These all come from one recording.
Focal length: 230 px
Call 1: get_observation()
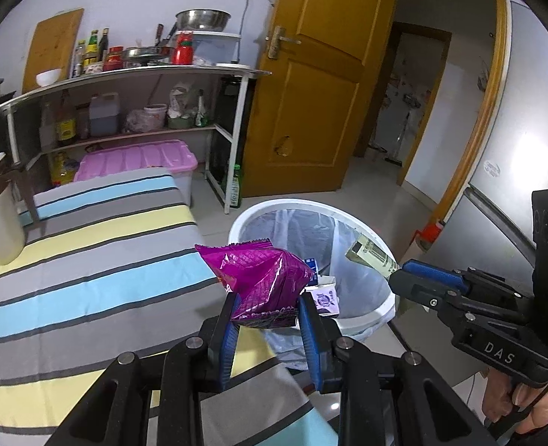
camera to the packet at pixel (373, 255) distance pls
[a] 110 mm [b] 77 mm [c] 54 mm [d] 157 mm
d
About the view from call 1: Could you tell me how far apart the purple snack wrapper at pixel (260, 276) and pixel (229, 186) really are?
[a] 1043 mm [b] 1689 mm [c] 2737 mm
a
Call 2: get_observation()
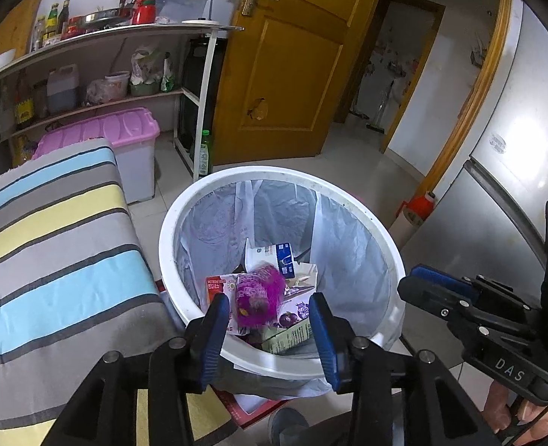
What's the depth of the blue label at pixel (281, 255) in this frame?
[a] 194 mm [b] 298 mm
b
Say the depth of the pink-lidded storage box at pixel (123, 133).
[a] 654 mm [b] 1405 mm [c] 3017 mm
a
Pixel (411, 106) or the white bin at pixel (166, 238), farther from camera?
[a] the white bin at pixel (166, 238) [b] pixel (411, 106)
b
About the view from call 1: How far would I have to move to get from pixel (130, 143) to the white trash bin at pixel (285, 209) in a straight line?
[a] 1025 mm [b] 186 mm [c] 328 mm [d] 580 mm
a
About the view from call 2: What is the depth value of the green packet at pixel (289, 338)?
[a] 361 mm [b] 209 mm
b
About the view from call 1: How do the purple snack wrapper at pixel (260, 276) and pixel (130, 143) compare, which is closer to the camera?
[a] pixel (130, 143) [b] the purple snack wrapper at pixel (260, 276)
b
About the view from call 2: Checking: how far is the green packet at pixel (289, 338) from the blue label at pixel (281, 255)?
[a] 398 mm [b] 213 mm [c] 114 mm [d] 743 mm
c
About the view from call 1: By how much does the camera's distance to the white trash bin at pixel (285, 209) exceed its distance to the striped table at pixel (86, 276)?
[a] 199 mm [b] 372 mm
a
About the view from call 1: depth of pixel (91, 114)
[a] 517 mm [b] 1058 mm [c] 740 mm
c
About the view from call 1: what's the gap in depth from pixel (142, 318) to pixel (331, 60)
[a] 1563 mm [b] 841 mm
b
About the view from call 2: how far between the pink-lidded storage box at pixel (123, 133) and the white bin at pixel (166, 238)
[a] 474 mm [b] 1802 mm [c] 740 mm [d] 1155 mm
c
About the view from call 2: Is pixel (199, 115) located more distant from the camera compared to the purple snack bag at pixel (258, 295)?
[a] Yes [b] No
a
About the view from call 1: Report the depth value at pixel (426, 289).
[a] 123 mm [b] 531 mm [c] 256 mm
a
